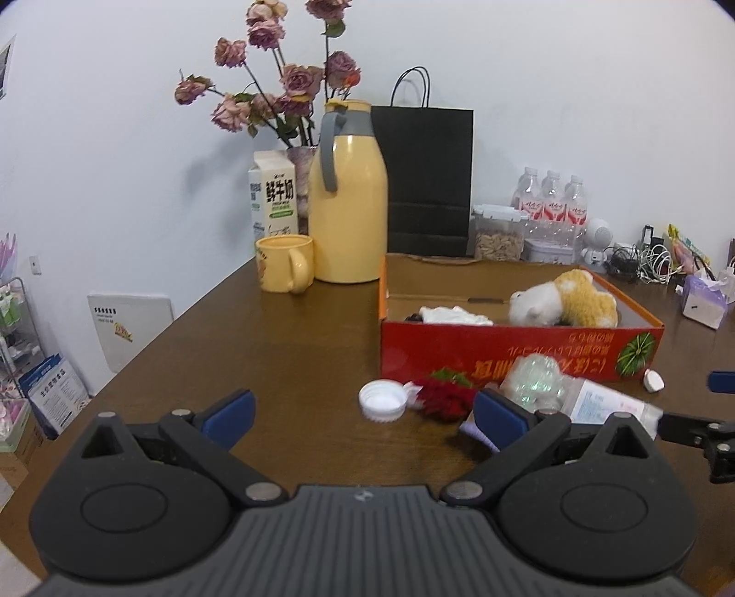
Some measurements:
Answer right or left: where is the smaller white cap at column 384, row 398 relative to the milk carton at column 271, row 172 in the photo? Right
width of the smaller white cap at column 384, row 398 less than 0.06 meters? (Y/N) Y
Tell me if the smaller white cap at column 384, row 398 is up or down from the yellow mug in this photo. Down
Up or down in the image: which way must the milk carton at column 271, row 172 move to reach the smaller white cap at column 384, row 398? Down
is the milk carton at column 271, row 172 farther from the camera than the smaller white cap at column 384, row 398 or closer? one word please Farther
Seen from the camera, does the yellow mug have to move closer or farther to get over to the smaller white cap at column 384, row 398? Closer
